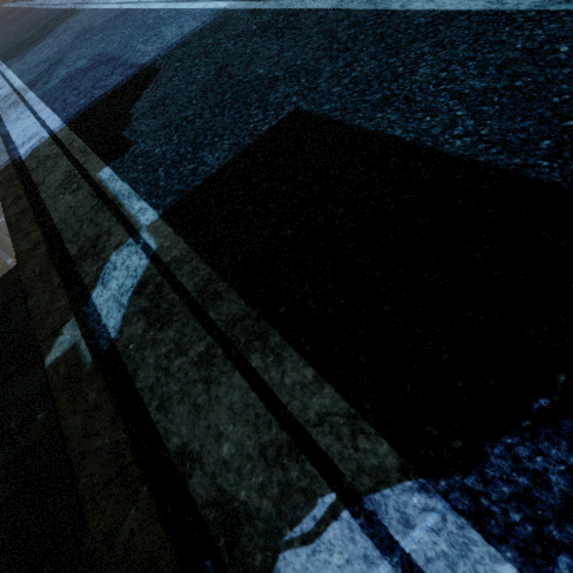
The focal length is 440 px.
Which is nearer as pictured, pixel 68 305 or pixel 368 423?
pixel 368 423

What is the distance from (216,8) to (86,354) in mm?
5853

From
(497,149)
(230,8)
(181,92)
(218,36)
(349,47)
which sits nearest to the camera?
(497,149)

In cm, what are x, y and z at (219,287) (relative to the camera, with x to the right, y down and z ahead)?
(-38, 0, 245)

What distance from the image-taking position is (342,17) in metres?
4.24

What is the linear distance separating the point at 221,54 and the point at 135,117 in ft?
4.03

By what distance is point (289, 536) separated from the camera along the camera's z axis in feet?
4.98

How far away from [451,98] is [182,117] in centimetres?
256

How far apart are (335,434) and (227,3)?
661 centimetres

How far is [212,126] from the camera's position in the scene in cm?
383

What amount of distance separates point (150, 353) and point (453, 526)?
1.62 m

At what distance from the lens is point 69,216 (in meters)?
3.83

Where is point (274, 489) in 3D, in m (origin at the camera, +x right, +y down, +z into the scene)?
(-0.05, 0.75, 1.64)

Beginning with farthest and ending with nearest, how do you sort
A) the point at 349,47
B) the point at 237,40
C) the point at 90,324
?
the point at 237,40, the point at 349,47, the point at 90,324

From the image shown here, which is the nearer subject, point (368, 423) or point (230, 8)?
point (368, 423)

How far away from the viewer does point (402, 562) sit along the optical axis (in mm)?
1358

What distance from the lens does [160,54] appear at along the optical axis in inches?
235

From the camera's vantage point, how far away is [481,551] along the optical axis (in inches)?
51.5

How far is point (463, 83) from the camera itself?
2.78 meters

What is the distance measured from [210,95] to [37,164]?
2.38 metres

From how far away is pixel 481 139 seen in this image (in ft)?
7.85

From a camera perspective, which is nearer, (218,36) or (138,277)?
(138,277)

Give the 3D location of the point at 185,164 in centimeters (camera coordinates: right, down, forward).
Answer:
(-84, -100, 356)
